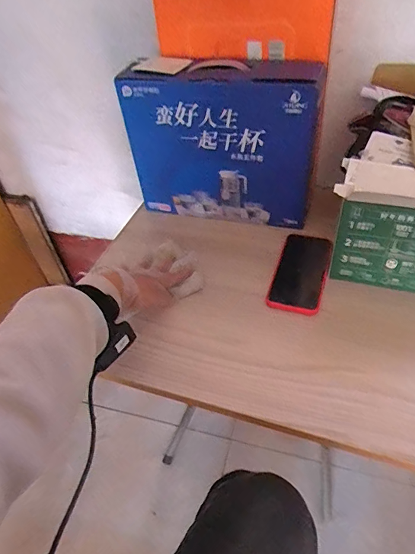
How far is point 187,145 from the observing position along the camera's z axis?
0.639 m

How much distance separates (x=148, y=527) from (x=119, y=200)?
785 millimetres

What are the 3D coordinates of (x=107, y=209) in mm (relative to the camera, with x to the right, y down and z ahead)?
(-282, -192, 1128)

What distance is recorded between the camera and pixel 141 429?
89.2cm

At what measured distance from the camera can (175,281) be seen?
597 millimetres

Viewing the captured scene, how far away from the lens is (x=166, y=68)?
597 mm

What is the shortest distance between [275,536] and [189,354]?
230 mm

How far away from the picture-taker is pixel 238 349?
55.6 cm

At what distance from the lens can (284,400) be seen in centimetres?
48.6

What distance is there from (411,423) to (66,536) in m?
0.699

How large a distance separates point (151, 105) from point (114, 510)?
0.772 metres

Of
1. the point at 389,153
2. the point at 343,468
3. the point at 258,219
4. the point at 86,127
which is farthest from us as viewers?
the point at 86,127

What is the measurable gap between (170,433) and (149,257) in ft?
1.500

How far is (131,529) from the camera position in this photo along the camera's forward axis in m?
0.809

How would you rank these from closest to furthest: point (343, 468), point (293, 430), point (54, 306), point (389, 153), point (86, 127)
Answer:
point (54, 306)
point (293, 430)
point (389, 153)
point (343, 468)
point (86, 127)

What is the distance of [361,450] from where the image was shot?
0.436 metres

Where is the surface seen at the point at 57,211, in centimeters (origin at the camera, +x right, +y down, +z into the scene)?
(-40.4, -17.7, 107.9)

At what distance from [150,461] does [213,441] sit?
0.142 m

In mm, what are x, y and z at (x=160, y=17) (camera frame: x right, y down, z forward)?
(-65, -360, 555)

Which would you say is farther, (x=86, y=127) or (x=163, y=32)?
(x=86, y=127)

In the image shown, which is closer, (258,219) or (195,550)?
(195,550)

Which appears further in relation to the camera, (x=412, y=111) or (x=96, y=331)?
(x=412, y=111)

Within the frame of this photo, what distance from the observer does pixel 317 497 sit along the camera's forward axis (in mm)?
794
